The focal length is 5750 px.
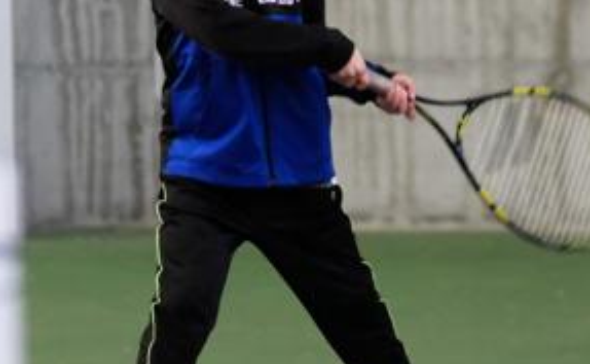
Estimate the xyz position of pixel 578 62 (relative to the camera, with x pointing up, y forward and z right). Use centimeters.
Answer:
(47, 2283, 113)

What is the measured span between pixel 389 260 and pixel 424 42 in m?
2.03

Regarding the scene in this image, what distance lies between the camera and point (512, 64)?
2287cm

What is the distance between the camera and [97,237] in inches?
902

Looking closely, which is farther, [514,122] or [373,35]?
[373,35]

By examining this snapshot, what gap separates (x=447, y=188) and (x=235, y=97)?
39.9ft

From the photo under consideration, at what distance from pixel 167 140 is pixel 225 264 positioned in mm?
292

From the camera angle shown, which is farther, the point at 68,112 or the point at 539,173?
the point at 68,112

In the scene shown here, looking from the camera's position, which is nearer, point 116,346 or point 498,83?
point 116,346

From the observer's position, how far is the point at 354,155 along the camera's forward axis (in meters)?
23.0

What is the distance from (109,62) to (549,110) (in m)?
3.92

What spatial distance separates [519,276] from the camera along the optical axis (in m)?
20.0

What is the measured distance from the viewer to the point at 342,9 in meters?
22.9

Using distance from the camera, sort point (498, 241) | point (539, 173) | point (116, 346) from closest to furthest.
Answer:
point (539, 173), point (116, 346), point (498, 241)

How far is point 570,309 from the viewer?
1831 cm

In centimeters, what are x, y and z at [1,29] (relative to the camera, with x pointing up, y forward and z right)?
(59, 2244, -115)

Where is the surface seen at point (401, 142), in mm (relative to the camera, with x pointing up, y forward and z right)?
(157, 23029, 428)

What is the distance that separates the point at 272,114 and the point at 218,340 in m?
6.17

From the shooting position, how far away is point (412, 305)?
18586 mm

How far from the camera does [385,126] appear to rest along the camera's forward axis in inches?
907

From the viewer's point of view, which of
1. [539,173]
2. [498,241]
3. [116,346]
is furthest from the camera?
[498,241]

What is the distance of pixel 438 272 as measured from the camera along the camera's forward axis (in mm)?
20271

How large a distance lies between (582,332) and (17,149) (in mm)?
6215
